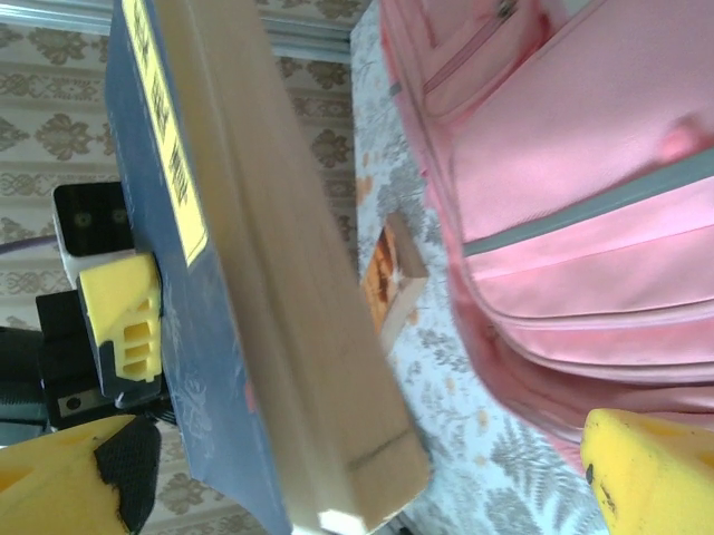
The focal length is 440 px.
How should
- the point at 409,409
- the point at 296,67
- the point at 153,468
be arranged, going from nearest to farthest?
the point at 153,468
the point at 409,409
the point at 296,67

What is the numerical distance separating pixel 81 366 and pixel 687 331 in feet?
0.89

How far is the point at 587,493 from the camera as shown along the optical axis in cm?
29.4

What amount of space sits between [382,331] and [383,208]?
168 millimetres

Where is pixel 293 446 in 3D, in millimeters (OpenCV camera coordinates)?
(-15, 42, 101)

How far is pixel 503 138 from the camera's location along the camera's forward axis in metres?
0.26

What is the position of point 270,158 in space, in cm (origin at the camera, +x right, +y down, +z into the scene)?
(-2.3, -2.8, 11.3)

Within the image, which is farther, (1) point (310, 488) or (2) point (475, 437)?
(2) point (475, 437)

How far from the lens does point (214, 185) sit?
0.11 metres

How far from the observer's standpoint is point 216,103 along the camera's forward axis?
4.36 inches

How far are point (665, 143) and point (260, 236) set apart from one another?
0.17 m

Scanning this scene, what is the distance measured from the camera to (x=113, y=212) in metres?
0.25

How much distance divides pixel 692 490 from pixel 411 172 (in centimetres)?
47.8

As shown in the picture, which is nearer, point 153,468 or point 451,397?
point 153,468

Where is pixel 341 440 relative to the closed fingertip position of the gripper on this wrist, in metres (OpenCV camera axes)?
(-0.005, 0.004, 0.005)

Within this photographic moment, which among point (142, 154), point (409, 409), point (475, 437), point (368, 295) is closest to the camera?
point (142, 154)

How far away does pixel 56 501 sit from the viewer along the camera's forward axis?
67mm

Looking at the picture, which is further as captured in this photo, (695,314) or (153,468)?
(695,314)

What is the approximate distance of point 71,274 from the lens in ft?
0.76

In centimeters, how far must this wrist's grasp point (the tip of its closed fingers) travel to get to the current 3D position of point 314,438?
1.4

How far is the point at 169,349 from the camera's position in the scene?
18.1 cm

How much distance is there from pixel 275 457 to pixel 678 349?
166 millimetres

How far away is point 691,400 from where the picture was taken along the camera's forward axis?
169 mm

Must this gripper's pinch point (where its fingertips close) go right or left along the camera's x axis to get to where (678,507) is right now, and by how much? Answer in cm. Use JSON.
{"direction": "right", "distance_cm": 4.8}

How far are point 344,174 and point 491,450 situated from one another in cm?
53.2

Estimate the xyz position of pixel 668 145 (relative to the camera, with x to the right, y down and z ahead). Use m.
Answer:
(0.125, -0.050, 0.175)

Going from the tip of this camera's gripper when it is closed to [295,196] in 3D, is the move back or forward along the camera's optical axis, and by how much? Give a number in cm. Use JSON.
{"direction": "forward", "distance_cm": 2.0}
